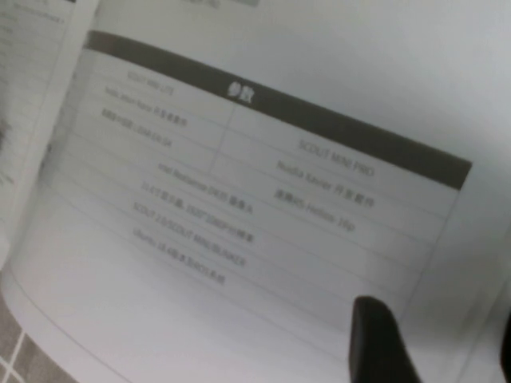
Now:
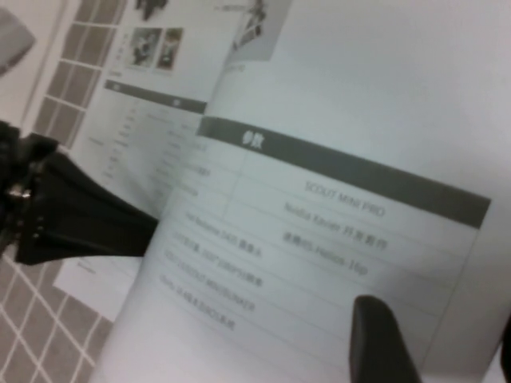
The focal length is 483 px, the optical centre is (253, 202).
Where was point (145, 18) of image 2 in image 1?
out of view
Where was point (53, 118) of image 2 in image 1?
out of view
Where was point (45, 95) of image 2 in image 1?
out of view
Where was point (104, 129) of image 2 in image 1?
out of view
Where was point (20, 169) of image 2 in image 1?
out of view
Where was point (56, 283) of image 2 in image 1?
out of view
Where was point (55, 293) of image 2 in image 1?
out of view
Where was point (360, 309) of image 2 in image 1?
on the gripper
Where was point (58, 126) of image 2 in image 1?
out of view
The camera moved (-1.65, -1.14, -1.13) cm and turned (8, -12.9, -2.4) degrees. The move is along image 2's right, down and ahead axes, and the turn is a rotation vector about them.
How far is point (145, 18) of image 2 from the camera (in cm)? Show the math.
In image 1: out of view, so can't triangulate
Depth by eye ≈ 37.1 cm
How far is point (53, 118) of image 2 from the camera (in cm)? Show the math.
In image 1: out of view, so can't triangulate
Depth by eye ≈ 45.8 cm
